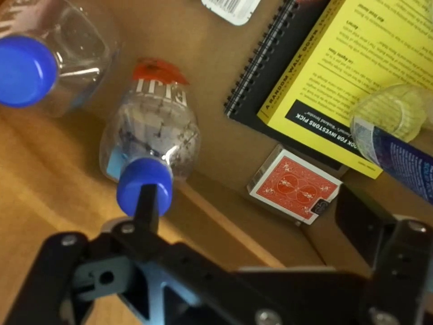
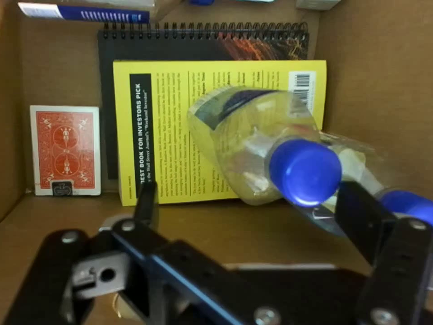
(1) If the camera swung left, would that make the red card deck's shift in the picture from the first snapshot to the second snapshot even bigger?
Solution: no
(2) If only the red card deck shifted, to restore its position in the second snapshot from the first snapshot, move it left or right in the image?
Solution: left
